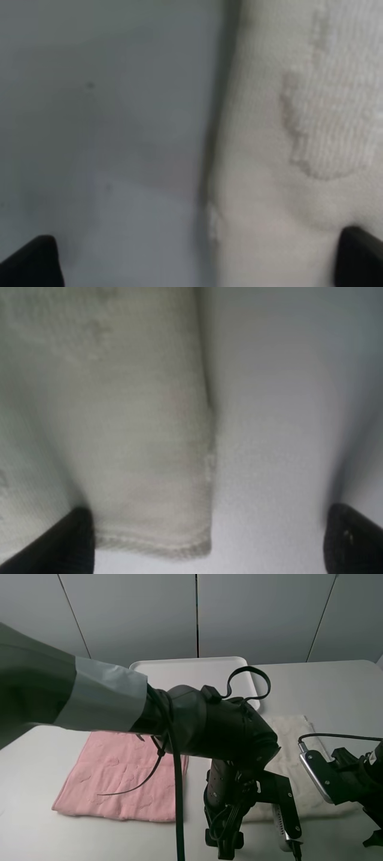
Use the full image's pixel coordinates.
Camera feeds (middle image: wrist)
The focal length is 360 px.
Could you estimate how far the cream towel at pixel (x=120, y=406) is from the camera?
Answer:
about 105mm
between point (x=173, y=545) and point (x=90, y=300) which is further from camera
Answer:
point (x=173, y=545)
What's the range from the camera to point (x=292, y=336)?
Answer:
about 96mm
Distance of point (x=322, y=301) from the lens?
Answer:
about 92mm
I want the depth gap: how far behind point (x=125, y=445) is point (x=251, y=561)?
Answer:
about 21mm
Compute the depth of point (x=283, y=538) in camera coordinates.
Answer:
about 127mm
